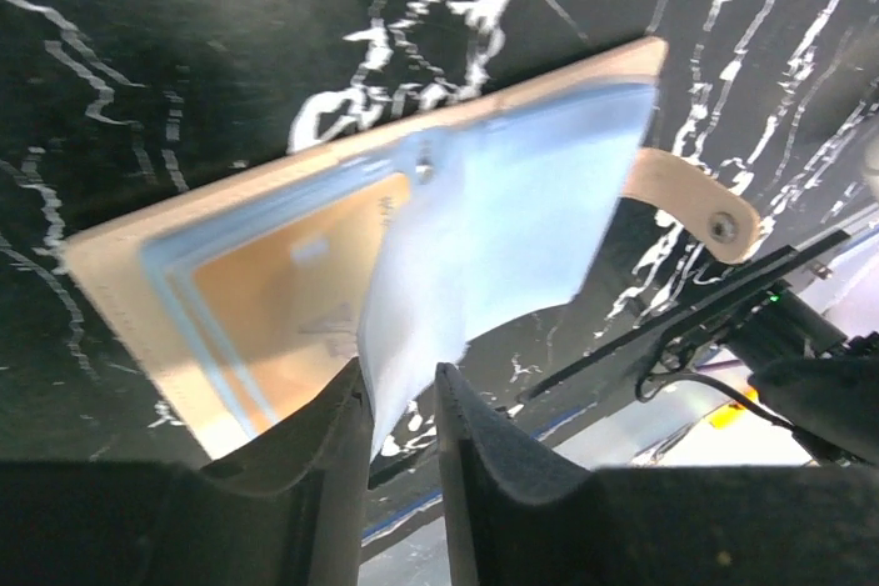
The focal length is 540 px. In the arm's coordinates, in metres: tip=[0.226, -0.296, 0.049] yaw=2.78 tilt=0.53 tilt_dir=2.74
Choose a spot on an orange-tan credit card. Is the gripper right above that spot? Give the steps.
Orange-tan credit card: pixel (291, 268)
Where the gripper would land: (385, 345)
Gap right in the picture ≈ -0.018 m
Gap up in the picture ≈ 0.033 m
Picture right, in the arm's axes = (cos(yaw), sin(yaw)) = (cos(2.78), sin(2.78)) = (-0.935, 0.354)
Picture up, in the arm's axes = (-sin(yaw), cos(yaw)) = (-0.354, -0.935)
Move = gap right * picture right + gap up * picture up = -0.018 * (-0.935, 0.354) + 0.033 * (-0.354, -0.935) = (0.005, -0.037) m
New position = tip + move = (0.226, -0.296) + (0.005, -0.037) = (0.231, -0.333) m
Length of the move = sqrt(0.005^2 + (-0.037)^2) = 0.037 m
Lined up (within 0.02 m)? 0.037 >= 0.02, so no
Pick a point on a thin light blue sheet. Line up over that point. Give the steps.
Thin light blue sheet: pixel (478, 239)
Where the gripper would land: (385, 345)
Gap right in the picture ≈ 0.038 m
Gap up in the picture ≈ 0.015 m
Picture right, in the arm's axes = (cos(yaw), sin(yaw)) = (cos(2.78), sin(2.78)) = (-0.935, 0.354)
Picture up, in the arm's axes = (-sin(yaw), cos(yaw)) = (-0.354, -0.935)
Move = gap right * picture right + gap up * picture up = 0.038 * (-0.935, 0.354) + 0.015 * (-0.354, -0.935) = (-0.041, -0.001) m
New position = tip + move = (0.226, -0.296) + (-0.041, -0.001) = (0.185, -0.297) m
Length of the move = sqrt((-0.041)^2 + (-0.001)^2) = 0.041 m
Lined up before moving (within 0.02 m)? 0.041 >= 0.02, so no
